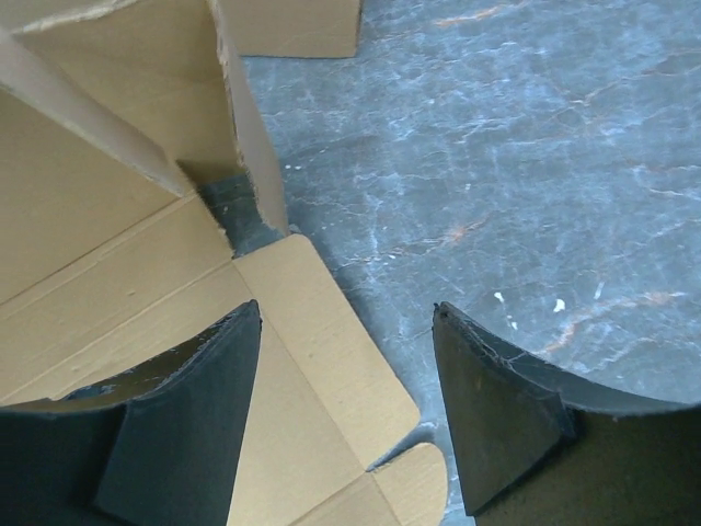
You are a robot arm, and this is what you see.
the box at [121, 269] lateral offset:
Left: 0.16 metres.
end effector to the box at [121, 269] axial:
0.11 metres.
